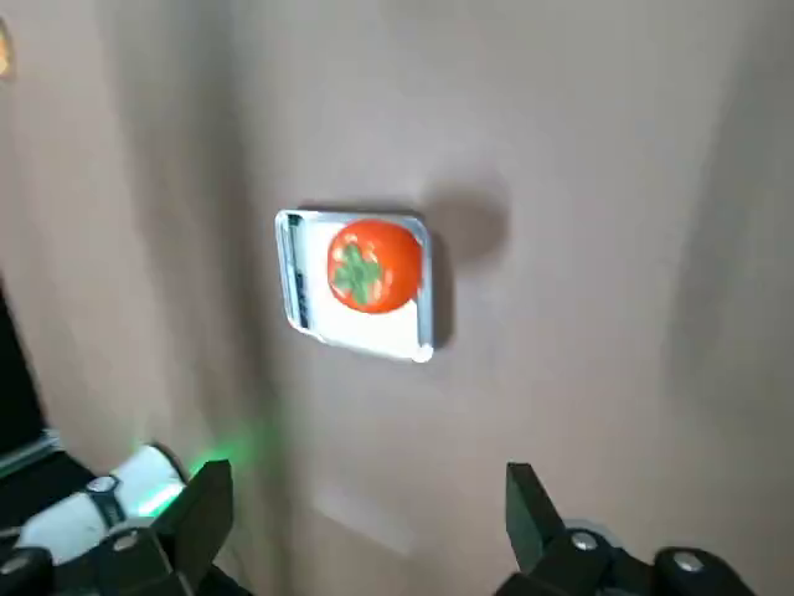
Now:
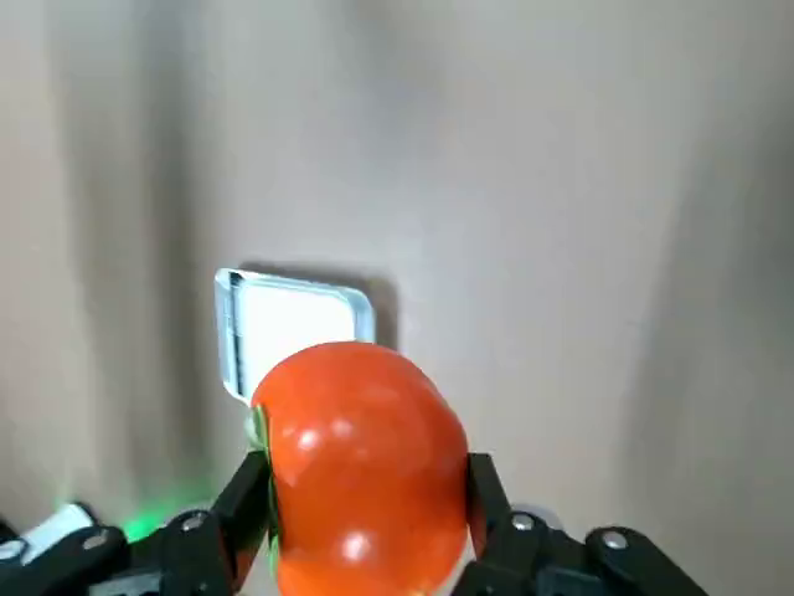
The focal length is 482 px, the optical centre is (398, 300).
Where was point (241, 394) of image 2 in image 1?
[306, 327]
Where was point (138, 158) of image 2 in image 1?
[190, 114]
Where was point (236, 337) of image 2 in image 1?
[298, 274]
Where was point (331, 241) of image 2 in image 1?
[385, 174]
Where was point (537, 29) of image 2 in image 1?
out of view
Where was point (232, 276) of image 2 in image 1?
[291, 217]
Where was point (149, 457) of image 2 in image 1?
[218, 398]
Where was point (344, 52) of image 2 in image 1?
out of view
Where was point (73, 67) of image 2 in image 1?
[120, 31]
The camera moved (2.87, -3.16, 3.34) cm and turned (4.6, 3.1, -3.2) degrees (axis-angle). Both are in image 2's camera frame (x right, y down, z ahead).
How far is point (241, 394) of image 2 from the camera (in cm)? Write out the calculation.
Same point in image 1: (306, 327)
Lens distortion: small
Corrected for the turn = (306, 327) rotated by (-4.6, -3.1, 3.2) degrees = (275, 361)
Disparity in x = 275 − 241 = 34 px
Pixels from centre = 275 − 398 = -123 px
Depth = (focal length × move right − pixels from centre × move ahead) ÷ disparity = (482 × 2.87 − (-123) × 3.34) ÷ 34 = (1383.34 − (-410.82)) ÷ 34 = 1794.16 ÷ 34 = 52.8 cm
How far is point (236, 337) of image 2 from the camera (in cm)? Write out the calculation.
Same point in image 1: (298, 274)
Lens distortion: small
Corrected for the turn = (298, 274) rotated by (-4.6, -3.1, 3.2) degrees = (271, 306)
Disparity in x = 271 − 236 = 35 px
Pixels from centre = 271 − 398 = -127 px
Depth = (focal length × move right − pixels from centre × move ahead) ÷ disparity = (482 × 2.87 − (-127) × 3.34) ÷ 35 = (1383.34 − (-424.18)) ÷ 35 = 1807.52 ÷ 35 = 51.6 cm
